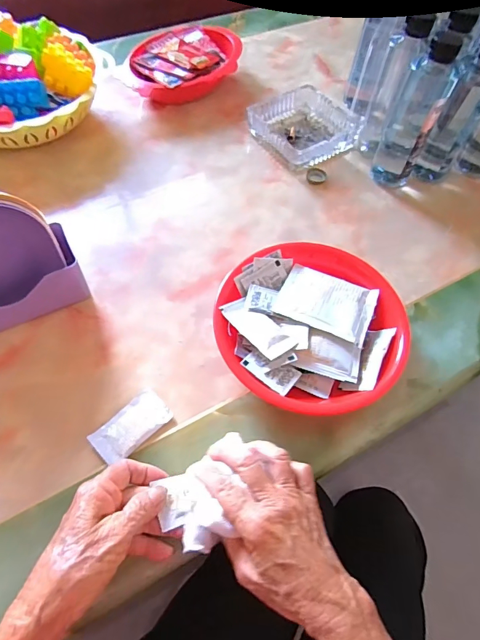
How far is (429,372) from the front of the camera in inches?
16.74

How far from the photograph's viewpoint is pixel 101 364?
415 mm

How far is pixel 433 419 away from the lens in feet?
3.111

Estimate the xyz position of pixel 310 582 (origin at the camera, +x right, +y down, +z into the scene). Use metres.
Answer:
(0.048, 0.179, 0.280)

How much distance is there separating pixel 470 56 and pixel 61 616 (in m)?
0.645

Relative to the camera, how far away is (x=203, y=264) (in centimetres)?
48.6

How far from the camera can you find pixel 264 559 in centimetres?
28.9

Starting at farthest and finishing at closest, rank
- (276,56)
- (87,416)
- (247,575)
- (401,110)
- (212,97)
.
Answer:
(276,56), (212,97), (401,110), (87,416), (247,575)

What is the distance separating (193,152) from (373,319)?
1.160ft

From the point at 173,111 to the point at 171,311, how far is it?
14.24 inches

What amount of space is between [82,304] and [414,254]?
1.307 ft

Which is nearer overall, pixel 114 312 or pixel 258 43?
pixel 114 312

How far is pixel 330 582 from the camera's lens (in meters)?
0.285

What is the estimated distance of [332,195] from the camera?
0.554 m

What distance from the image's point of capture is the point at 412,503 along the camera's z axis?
2.668 ft

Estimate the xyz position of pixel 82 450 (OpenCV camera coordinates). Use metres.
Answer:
(-0.142, 0.118, 0.371)

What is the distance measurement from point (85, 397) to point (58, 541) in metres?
0.141

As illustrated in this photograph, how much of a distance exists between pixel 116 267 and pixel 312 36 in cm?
61.9

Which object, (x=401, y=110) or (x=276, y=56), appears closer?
(x=401, y=110)

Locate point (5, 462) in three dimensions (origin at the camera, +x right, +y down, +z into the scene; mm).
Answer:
(-208, 126, 364)

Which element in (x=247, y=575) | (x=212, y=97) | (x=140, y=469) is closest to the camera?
(x=247, y=575)

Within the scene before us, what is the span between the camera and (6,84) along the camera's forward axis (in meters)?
0.503

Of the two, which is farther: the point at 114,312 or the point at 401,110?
the point at 401,110
